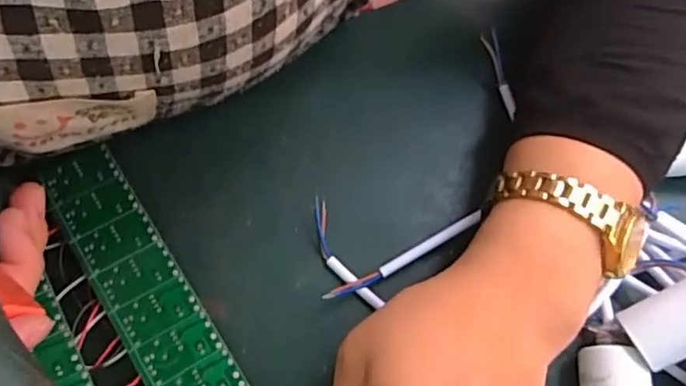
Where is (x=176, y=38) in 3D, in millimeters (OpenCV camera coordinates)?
(-53, -49, 187)

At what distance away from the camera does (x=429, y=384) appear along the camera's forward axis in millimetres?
203

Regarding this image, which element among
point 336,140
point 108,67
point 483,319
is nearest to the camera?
point 108,67

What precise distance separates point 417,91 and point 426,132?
0.084 feet

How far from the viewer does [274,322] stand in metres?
0.275

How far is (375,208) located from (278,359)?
0.091 m

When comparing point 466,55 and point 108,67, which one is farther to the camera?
point 466,55

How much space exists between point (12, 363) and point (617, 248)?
21.6 centimetres

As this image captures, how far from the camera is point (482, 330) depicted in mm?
222

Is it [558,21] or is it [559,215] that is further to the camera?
[558,21]

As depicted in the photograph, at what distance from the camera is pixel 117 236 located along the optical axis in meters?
0.271

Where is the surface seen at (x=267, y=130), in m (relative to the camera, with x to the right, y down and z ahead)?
(-0.041, -0.033, 0.314)

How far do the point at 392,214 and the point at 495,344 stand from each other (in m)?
0.098

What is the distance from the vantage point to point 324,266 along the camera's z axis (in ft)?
0.936

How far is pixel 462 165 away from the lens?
12.47 inches

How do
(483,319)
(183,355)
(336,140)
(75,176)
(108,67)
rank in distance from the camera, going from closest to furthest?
1. (108,67)
2. (483,319)
3. (183,355)
4. (75,176)
5. (336,140)

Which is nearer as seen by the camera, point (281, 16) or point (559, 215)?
point (281, 16)

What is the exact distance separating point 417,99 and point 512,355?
0.516 ft

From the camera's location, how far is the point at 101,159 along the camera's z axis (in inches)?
11.32

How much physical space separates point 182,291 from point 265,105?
0.369 feet

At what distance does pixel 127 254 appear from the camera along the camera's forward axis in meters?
0.268

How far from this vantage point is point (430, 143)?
321 mm

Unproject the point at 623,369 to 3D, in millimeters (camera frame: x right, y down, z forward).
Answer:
(117, 74, 250)
